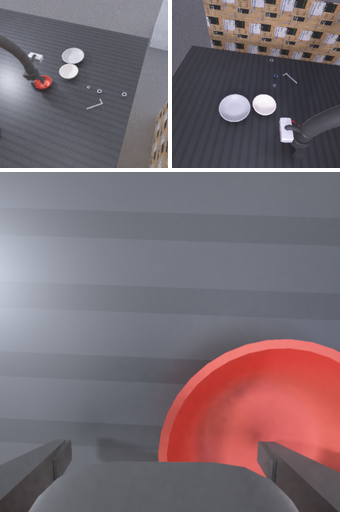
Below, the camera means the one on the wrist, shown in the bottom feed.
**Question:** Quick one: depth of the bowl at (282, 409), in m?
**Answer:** Looks like 0.114 m.

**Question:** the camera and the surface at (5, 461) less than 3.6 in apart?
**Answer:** no

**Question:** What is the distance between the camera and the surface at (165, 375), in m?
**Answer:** Estimated at 0.117 m.

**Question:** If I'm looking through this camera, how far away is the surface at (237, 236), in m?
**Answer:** Looks like 0.112 m.

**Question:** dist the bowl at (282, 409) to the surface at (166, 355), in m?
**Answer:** The distance is about 0.052 m.

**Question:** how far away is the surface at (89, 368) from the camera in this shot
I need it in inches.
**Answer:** The depth is 4.6 in.

